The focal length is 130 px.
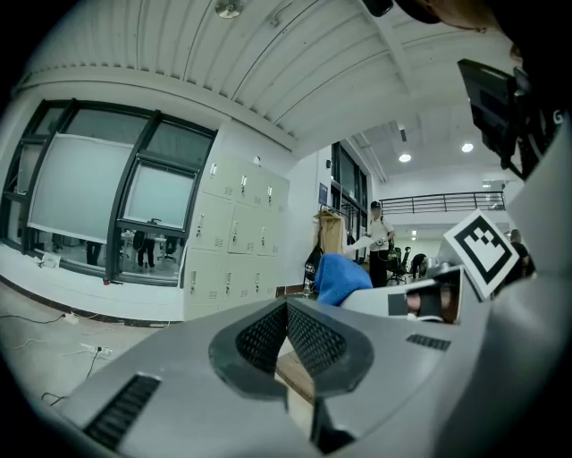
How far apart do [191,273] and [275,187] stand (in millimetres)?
1163

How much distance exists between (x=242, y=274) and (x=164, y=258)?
45.94 inches

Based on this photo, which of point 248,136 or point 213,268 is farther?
point 248,136

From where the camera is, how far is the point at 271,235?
4.624ft

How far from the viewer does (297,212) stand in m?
2.301

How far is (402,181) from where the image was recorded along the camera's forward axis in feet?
17.474

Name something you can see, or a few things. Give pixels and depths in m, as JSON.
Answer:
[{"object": "cloth", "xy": [342, 275], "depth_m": 0.126}, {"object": "lockers", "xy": [234, 256], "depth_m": 1.151}]

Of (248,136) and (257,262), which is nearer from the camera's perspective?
(257,262)

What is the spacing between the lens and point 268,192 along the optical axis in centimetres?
139.1

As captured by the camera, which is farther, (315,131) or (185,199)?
(315,131)

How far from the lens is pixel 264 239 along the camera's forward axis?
135.1cm

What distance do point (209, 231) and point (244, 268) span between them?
1.527ft

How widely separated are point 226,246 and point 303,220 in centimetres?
157.0

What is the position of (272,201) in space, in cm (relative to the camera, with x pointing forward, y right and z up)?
(142.2, -13.6, 30.4)

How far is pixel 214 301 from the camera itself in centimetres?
101.7

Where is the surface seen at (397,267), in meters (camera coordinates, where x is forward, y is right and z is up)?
(3.753, 3.848, -1.268)

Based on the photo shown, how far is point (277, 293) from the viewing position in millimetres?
2042

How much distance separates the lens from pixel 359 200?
518.5cm
